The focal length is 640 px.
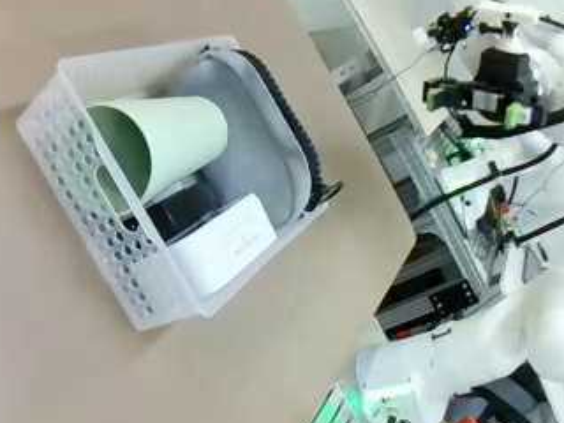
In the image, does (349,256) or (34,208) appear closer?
(34,208)

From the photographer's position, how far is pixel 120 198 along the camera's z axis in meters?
0.444

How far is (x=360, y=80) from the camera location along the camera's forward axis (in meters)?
2.162

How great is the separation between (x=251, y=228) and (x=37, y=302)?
7.70 inches

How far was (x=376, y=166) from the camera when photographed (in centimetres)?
109.5

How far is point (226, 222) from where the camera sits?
0.515 meters

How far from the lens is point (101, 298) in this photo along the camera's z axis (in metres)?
0.467

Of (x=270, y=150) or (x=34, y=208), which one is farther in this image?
(x=270, y=150)

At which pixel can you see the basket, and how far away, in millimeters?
(96, 185), 448 millimeters

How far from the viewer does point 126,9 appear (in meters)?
0.662

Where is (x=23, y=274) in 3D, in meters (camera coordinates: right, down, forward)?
(-0.178, 0.041, 0.415)

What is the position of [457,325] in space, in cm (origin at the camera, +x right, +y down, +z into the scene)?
(27.8, 17.4, 97.2)

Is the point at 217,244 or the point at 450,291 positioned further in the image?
the point at 450,291

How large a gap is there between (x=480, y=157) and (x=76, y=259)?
1.739m

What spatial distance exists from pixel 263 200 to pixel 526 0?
2.244 metres

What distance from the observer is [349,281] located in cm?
82.6

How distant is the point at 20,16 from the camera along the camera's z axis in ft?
1.701

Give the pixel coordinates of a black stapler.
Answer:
(178,210)

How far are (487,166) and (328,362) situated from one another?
1.422 meters
